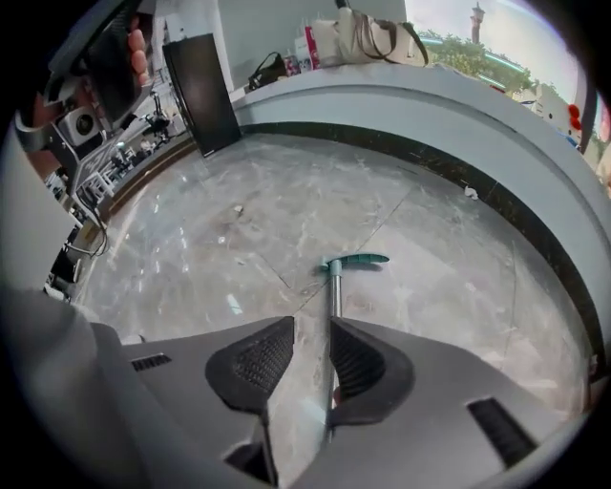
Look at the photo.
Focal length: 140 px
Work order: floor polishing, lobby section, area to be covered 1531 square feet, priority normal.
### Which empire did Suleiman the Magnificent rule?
Suleiman the Magnificent ruled the Ottoman Empire.

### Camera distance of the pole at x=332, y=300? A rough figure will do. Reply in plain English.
It's roughly 213 millimeters from the lens.

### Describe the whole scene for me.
A wide, rounded view looks past two gripper jaws with black textured pads toward a shiny grey floor. A metal pole with a teal end piece extends out between the jaws. Bags sit on a pale ledge at the back, with greenery and a tower at the upper right and assorted equipment on the left.

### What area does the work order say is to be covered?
The work order says 1531 square feet.

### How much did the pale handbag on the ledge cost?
Can't tell from the photo.

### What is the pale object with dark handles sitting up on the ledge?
It is a handbag.

